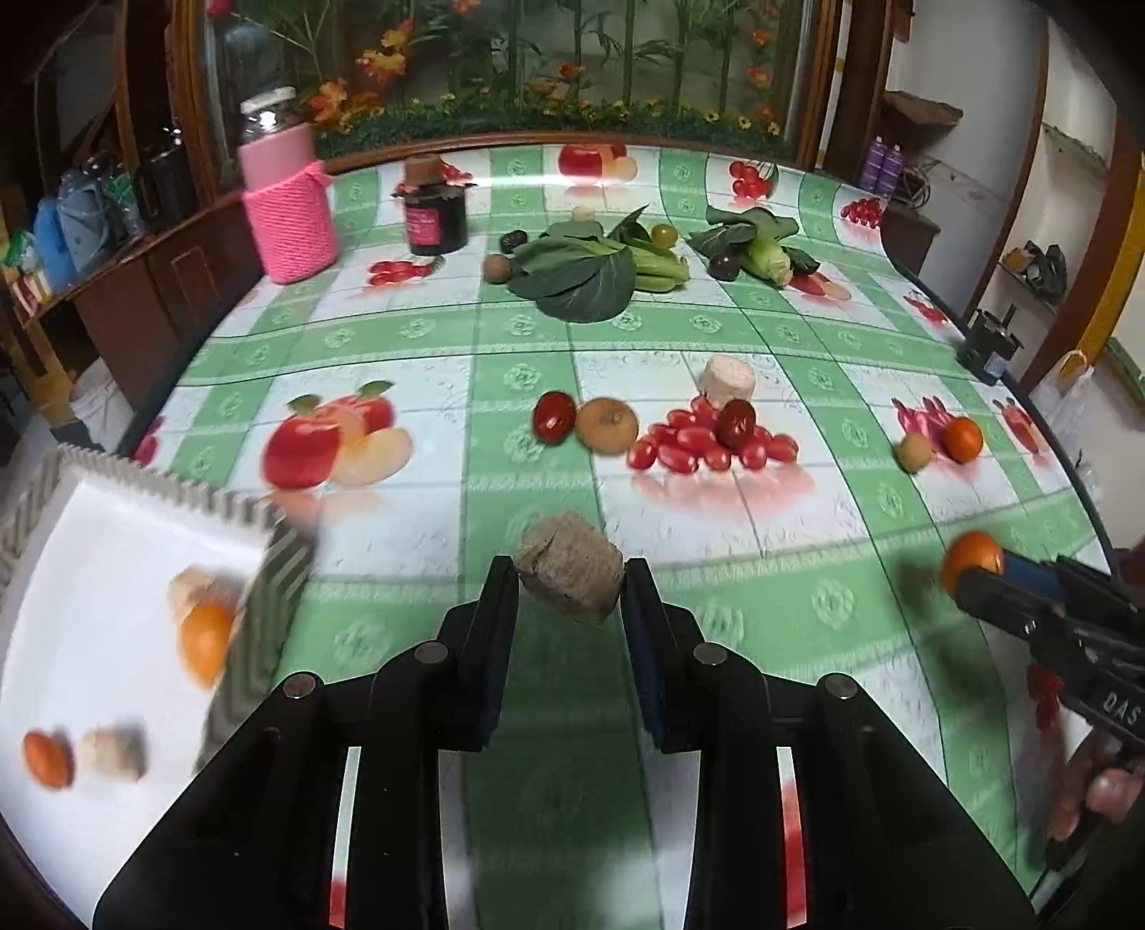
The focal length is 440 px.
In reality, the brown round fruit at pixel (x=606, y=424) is 0.028 meters wide.
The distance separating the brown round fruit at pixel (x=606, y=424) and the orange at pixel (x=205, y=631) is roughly 0.181 meters.
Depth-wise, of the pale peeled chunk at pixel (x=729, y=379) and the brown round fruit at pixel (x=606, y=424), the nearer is the brown round fruit.
